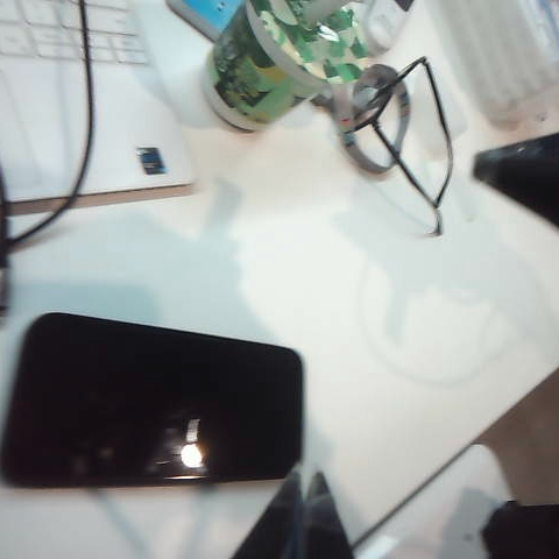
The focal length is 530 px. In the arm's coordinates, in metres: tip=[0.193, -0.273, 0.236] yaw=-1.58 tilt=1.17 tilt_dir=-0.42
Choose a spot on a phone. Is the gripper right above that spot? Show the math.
Phone: at (120, 402)
Spot straight below the gripper: (8, 528)
Offset right in the image ≈ 0.030 m
Offset up in the image ≈ 0.059 m
Image right, in the arm's axes = (cos(yaw), sin(yaw)) = (cos(-1.58), sin(-1.58)) = (-0.009, -1.000)
Image up, in the arm's axes = (-sin(yaw), cos(yaw)) = (1.000, -0.009)
Move = offset right × image right + offset up × image up = 0.030 × (-0.009, -1.000) + 0.059 × (1.000, -0.009) = (0.059, -0.031) m
New position = tip + move = (0.193, -0.273) + (0.059, -0.031) = (0.252, -0.304) m
Length of the move = √(0.059² + (-0.031)²) = 0.067 m
Lined up (within 0.02 m)? 0.067 ≥ 0.02, so no
